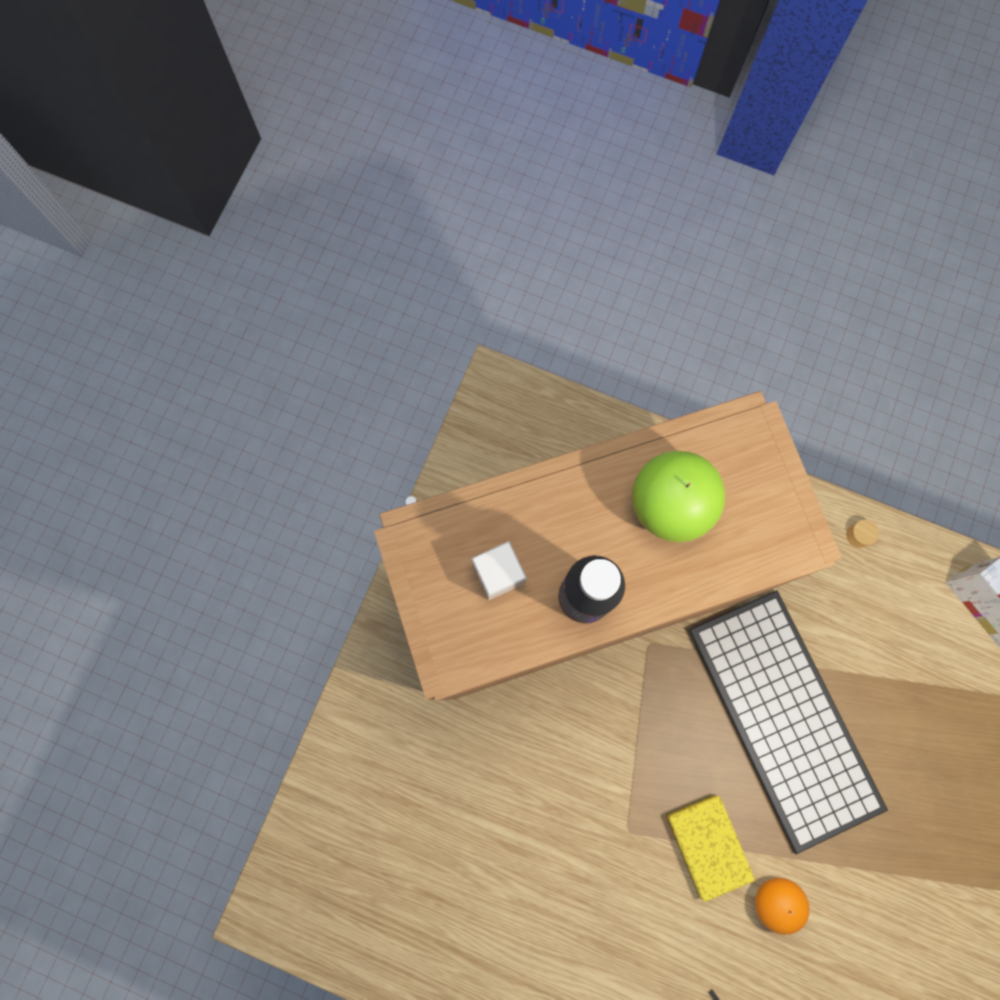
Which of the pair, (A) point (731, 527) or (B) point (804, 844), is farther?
(B) point (804, 844)

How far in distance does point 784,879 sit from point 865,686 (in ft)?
0.870

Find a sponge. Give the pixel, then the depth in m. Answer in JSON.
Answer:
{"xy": [710, 847], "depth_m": 1.096}

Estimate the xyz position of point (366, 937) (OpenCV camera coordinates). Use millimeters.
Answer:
(-163, 535, 1096)

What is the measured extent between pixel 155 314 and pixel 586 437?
4.206ft

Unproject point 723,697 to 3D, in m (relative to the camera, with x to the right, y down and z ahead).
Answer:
(0.285, 0.252, 1.145)

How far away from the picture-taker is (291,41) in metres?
2.225

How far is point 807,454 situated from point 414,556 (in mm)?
1416

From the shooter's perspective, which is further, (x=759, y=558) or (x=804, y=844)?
(x=804, y=844)

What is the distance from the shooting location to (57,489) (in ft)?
6.485

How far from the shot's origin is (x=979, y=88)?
2207 millimetres

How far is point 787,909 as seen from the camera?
3.451 ft

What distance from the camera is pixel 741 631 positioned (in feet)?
3.805

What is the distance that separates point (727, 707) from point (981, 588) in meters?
0.350

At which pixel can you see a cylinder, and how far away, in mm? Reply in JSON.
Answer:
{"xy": [862, 533], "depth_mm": 1181}

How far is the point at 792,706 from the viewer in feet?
3.749

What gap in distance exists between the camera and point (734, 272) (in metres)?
2.098

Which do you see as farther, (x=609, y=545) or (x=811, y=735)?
(x=811, y=735)

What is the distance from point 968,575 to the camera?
1140 mm
